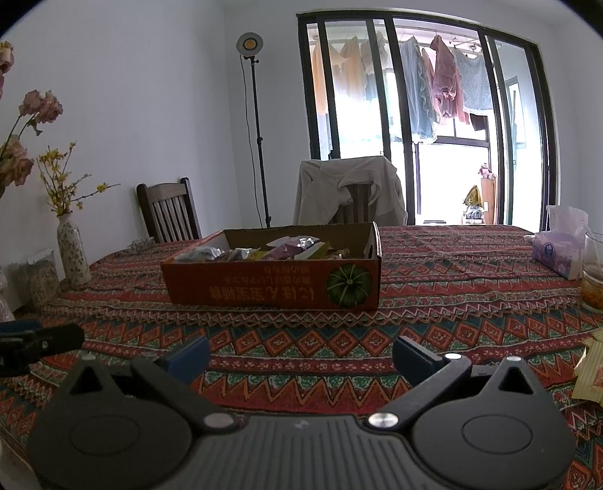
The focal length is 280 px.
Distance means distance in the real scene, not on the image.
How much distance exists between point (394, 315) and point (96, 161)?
3.330ft

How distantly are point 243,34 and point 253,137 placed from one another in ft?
2.590

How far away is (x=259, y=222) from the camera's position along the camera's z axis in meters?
2.124

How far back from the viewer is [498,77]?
1.543 meters

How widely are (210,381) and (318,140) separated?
2.086m

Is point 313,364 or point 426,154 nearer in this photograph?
point 313,364

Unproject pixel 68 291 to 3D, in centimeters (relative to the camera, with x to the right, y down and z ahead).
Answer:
(-58.7, 4.9, 51.8)

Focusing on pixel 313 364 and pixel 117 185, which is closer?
pixel 313 364

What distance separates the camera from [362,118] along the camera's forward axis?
197.9cm

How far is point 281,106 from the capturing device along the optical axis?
1859mm

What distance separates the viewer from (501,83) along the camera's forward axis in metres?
1.554

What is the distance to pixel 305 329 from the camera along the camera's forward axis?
13.01 inches

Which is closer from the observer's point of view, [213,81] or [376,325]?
[376,325]

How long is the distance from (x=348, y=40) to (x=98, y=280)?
2488 mm

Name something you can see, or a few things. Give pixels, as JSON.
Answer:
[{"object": "yellow snack packet", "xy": [592, 368]}, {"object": "purple tissue pack", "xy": [557, 252]}]

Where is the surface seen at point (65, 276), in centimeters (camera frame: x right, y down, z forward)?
(-69.7, 1.2, 60.1)

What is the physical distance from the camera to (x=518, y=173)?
191.9 cm

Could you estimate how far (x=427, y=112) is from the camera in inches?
85.19
